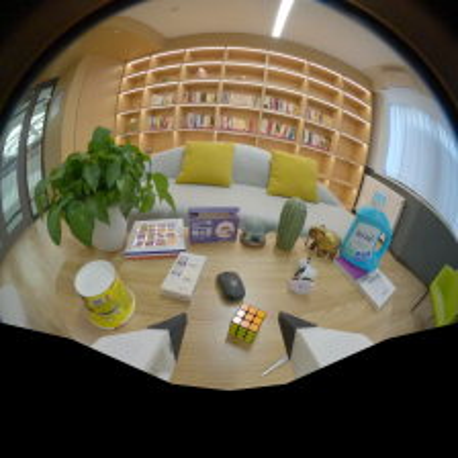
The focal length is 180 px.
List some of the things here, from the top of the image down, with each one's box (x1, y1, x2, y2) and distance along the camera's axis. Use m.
1. green potted plant: [35, 127, 176, 251], 0.323 m
2. blue liquid bottle: [339, 190, 393, 272], 0.442 m
3. green cactus ornament: [276, 198, 307, 251], 0.537 m
4. purple box: [188, 207, 239, 243], 0.559 m
5. book: [125, 219, 186, 260], 0.553 m
6. gold elephant figurine: [305, 225, 341, 260], 0.548 m
7. white box: [162, 254, 207, 301], 0.402 m
8. white figurine: [290, 258, 317, 294], 0.418 m
9. yellow paper bucket: [74, 260, 135, 329], 0.273 m
10. black computer mouse: [217, 272, 245, 301], 0.407 m
11. rubik's cube: [229, 305, 266, 344], 0.298 m

